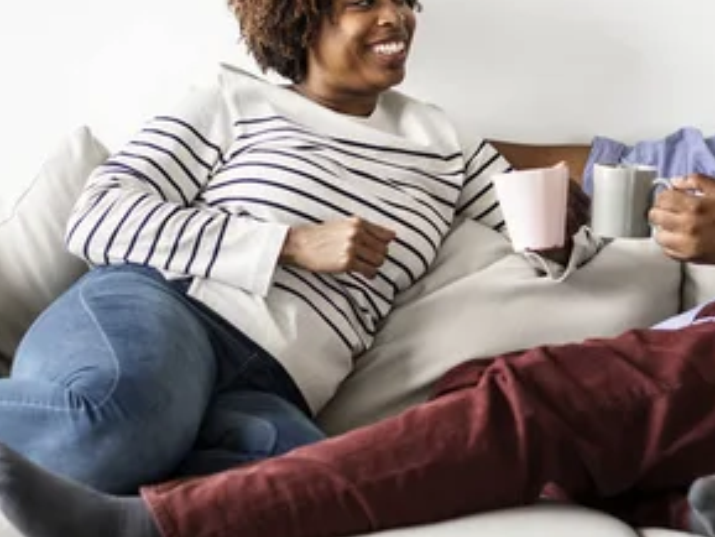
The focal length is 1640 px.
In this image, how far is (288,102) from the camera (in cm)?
254

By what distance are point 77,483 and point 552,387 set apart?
60cm

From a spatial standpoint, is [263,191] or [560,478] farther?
[263,191]

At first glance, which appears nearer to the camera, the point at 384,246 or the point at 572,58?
the point at 384,246

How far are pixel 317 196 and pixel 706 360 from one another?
65 cm

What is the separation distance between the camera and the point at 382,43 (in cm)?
251

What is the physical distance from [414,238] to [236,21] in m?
0.56

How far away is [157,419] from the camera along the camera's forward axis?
2.08 meters

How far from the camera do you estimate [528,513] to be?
199 centimetres

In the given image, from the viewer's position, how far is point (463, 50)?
283cm

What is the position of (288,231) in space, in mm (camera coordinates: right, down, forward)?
(-98, -53, 2317)

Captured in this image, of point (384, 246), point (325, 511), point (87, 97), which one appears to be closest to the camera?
point (325, 511)

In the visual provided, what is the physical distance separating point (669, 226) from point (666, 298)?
44 cm

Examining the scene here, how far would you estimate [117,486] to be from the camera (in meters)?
2.05

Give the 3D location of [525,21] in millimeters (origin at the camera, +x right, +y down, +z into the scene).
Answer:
(291, -428, 2822)

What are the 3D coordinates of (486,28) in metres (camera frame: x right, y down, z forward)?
(0.22, -0.42, 2.82)

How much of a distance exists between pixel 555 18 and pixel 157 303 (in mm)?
953

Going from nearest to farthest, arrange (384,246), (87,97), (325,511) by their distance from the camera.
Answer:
(325,511)
(384,246)
(87,97)

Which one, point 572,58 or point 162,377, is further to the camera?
point 572,58

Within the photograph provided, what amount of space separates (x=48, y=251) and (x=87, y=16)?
0.49m

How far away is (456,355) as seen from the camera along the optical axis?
7.87ft

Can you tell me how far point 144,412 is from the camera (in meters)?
2.07

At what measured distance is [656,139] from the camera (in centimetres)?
283
